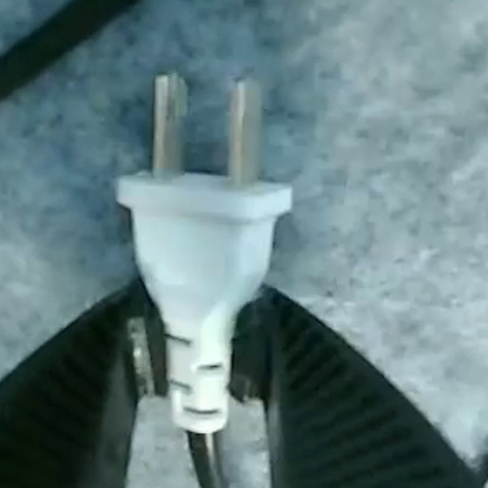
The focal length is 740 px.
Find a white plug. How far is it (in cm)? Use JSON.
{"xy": [200, 225], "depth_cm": 10.2}
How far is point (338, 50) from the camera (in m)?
0.113
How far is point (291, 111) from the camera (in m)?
0.116
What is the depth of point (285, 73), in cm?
11.4
